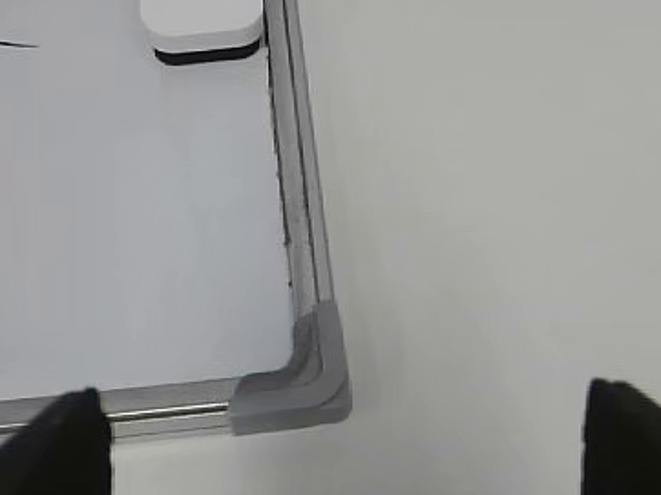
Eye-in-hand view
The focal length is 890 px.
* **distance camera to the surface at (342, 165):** 42.1cm.
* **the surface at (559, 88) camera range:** 45.0cm.
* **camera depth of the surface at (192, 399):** 33.9cm.
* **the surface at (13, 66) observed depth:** 45.3cm.
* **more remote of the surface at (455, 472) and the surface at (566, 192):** The surface at (566, 192).
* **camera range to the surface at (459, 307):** 37.3cm.
